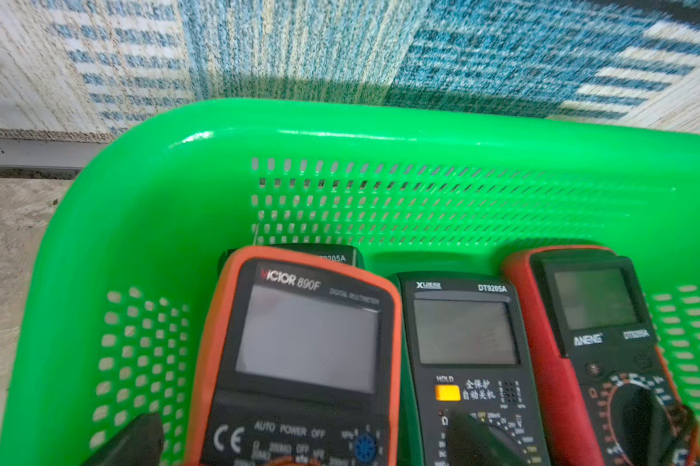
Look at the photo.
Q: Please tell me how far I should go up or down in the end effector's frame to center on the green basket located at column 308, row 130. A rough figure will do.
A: 8cm up
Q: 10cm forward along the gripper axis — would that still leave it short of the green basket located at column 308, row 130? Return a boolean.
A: False
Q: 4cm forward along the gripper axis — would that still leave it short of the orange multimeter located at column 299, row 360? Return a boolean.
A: False
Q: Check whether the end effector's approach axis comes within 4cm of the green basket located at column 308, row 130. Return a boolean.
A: False
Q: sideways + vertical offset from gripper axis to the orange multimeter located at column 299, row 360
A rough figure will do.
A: 0cm to the left, 1cm up
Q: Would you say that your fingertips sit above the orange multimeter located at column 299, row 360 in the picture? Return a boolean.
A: False
